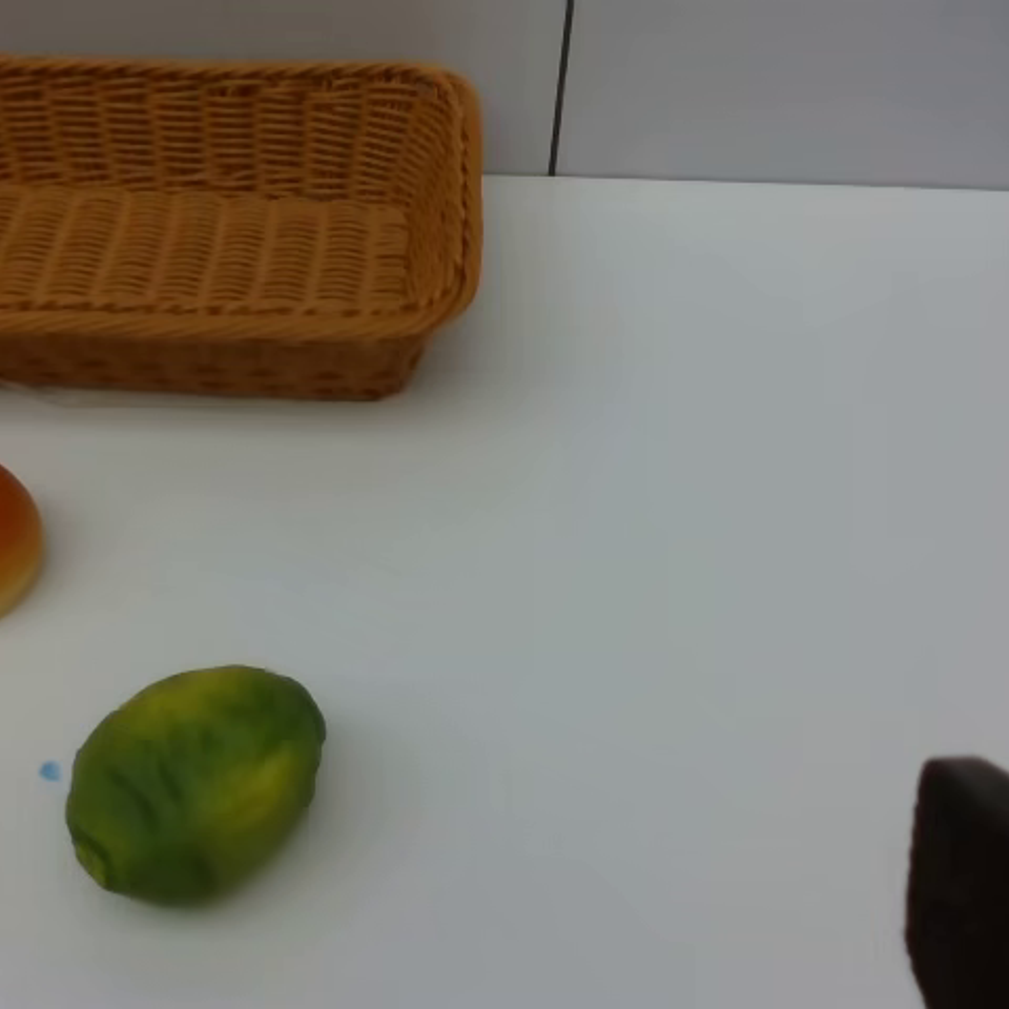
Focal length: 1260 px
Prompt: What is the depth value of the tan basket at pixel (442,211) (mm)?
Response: Around 583 mm

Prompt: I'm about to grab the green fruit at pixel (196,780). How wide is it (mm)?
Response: Around 71 mm

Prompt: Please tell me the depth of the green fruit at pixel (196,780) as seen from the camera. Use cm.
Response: Around 36.2 cm

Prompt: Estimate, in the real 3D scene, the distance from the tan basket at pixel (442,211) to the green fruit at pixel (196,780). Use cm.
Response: Around 31.8 cm

